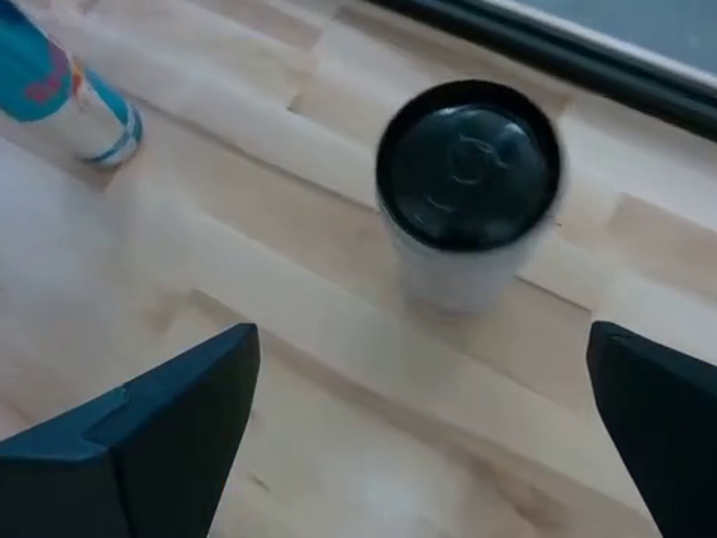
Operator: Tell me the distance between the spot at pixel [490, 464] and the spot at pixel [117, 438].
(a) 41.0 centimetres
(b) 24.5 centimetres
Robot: (b)
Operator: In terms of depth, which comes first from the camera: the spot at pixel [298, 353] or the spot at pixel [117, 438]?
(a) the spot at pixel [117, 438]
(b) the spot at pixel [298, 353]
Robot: (a)
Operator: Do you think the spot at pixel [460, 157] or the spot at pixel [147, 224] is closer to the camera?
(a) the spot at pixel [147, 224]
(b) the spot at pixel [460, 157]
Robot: (b)
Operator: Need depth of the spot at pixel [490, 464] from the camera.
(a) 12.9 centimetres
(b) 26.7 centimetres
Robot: (b)
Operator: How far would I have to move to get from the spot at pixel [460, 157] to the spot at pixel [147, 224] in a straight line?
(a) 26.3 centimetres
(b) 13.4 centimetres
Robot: (a)
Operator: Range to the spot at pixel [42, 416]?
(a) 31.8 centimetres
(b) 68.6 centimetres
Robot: (a)
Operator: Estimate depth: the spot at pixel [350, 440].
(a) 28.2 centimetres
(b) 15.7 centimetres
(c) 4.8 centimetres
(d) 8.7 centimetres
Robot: (a)
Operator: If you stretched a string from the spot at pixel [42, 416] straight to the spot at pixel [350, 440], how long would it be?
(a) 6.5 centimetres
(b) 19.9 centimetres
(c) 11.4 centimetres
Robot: (b)
